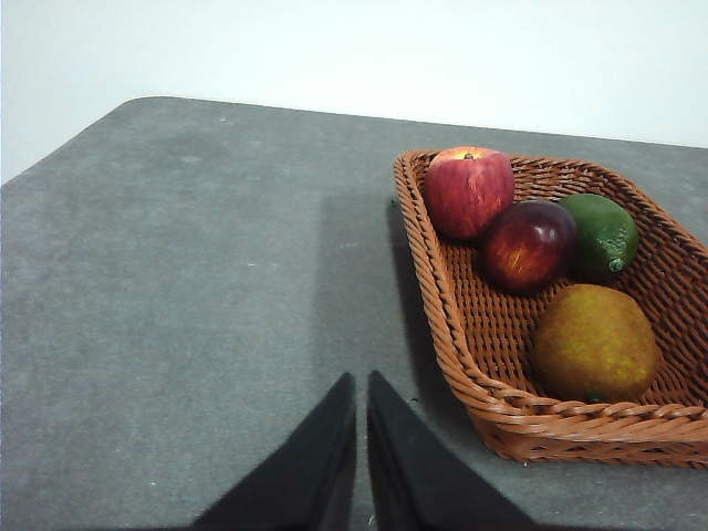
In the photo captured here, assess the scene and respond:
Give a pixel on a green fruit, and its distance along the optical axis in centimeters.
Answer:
[600,235], 34.7 centimeters

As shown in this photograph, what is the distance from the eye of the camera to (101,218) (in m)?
0.404

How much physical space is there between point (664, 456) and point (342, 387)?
0.210m

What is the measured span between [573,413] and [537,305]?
15.7 cm

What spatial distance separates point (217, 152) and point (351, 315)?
0.308m

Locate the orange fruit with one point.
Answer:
[594, 342]

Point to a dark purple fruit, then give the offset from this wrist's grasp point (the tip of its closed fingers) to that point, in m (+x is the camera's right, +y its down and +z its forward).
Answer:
[528, 245], offset (0.106, -0.043, 0.200)

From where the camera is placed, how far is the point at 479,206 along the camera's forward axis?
36.9 centimetres

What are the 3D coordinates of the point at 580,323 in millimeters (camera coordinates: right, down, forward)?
(112, 30, 259)

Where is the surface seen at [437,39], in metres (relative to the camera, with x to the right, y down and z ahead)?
(0.098, -0.297, 0.660)

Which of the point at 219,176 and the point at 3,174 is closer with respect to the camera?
the point at 219,176

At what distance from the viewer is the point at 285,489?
0.075 m

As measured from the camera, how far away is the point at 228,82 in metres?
0.675

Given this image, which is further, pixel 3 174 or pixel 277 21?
pixel 3 174

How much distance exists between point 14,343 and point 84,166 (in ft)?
0.840

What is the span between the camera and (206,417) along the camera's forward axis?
0.251m

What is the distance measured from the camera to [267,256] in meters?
0.382

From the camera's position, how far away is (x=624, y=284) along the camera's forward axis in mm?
367

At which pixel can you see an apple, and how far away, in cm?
(470, 191), 36.7 cm

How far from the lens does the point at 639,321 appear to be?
266 mm

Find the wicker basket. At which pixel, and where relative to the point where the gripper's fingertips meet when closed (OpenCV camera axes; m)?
[465,366], offset (0.043, 0.014, 0.093)

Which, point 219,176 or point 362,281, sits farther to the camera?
point 219,176
